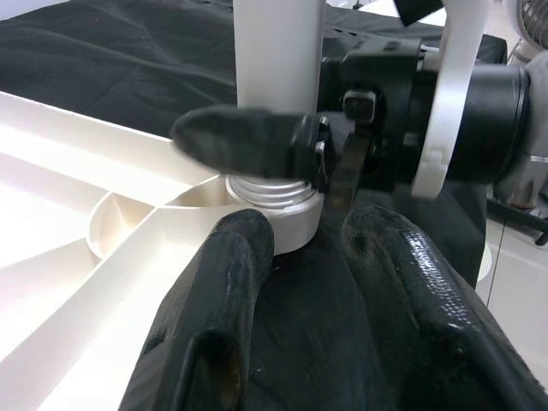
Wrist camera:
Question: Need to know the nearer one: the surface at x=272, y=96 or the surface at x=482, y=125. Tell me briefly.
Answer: The surface at x=482, y=125 is closest.

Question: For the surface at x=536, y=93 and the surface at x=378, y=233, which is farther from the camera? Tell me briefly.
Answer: That would be the surface at x=536, y=93.

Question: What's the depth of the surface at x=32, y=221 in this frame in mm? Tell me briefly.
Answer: Approximately 207 mm.

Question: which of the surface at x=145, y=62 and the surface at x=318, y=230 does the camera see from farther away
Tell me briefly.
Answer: The surface at x=145, y=62 lies farther out.

